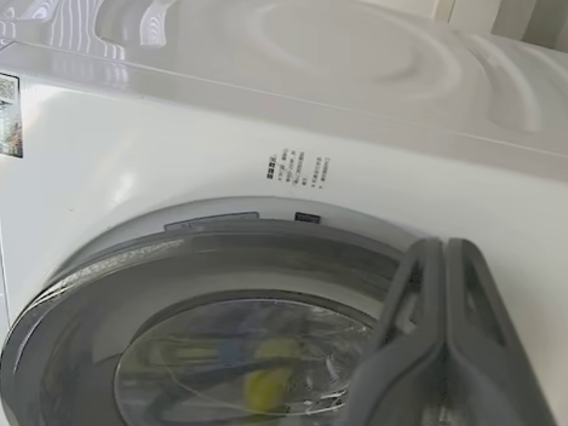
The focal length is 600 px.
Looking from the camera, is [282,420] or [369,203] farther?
[282,420]

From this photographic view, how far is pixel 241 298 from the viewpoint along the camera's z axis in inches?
20.54

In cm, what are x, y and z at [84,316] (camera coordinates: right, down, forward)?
(-15.2, 8.0, 52.4)

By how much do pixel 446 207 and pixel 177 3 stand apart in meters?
0.332

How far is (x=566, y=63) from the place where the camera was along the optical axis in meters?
0.669

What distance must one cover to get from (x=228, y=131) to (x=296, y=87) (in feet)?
0.257

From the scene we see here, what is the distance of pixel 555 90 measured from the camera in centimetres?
58.9

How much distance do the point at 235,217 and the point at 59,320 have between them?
6.34 inches

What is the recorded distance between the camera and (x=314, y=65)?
532 mm

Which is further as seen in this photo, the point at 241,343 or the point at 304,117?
the point at 241,343

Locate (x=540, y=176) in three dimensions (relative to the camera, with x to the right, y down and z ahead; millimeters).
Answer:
(199, -27, 440)

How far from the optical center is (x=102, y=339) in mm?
555

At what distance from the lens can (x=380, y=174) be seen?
45.2 centimetres

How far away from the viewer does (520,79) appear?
598 mm

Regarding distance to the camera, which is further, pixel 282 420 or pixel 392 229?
pixel 282 420

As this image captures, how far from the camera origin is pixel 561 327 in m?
0.526

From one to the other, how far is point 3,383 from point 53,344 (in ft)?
0.217
